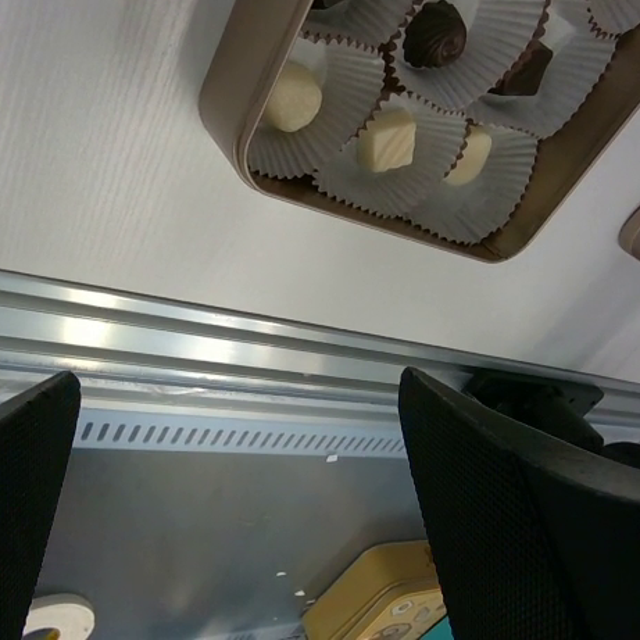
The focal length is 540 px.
1. Would moving the gripper 9.9 centimetres in its pointing direction leave it still before the chocolate at pixel x=436, y=29?
yes
2. how far left-right is the chocolate at pixel x=436, y=29 relative to the hand
9.2 centimetres right
